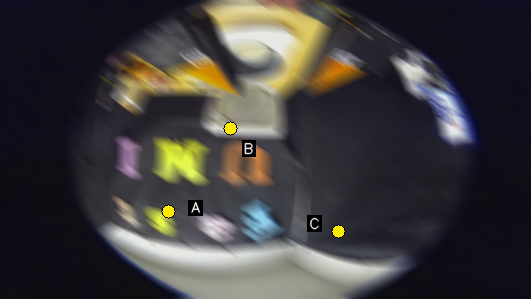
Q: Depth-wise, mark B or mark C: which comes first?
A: mark B
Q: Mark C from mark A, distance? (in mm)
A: 1215
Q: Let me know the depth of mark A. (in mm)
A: 637
